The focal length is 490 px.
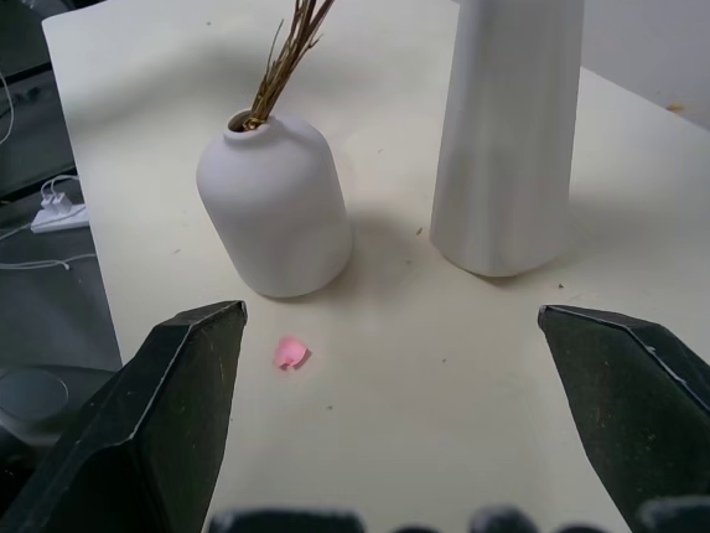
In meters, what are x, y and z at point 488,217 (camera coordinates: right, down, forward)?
(0.068, -0.025, 0.248)

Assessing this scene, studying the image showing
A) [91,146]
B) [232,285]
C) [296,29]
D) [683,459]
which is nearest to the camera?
[683,459]

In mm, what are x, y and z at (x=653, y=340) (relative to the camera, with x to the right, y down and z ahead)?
(45, 11, 73)

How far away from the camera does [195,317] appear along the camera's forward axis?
8.4 centimetres

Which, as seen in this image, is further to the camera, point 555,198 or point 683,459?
point 555,198

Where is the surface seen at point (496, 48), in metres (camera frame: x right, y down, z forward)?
(0.056, -0.086, 0.193)

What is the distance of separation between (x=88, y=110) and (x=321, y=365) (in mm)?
377

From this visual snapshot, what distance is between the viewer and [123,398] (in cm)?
6.2

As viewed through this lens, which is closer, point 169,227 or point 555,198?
point 555,198

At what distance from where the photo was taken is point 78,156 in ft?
1.367

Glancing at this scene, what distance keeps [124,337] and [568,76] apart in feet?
0.874

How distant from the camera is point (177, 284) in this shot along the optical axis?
0.306m

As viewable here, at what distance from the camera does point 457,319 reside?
0.268m

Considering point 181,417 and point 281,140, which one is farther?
point 281,140

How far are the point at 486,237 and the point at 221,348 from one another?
0.197 meters

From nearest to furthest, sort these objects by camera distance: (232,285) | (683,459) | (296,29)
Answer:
(683,459) < (296,29) < (232,285)

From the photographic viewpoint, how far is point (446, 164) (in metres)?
0.244

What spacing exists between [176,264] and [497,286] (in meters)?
0.202

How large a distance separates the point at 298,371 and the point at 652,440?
0.204 meters

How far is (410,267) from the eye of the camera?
0.965 feet

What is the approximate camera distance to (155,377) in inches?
2.56

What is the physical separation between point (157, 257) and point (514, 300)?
22.8cm

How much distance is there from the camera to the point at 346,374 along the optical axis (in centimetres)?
25.4
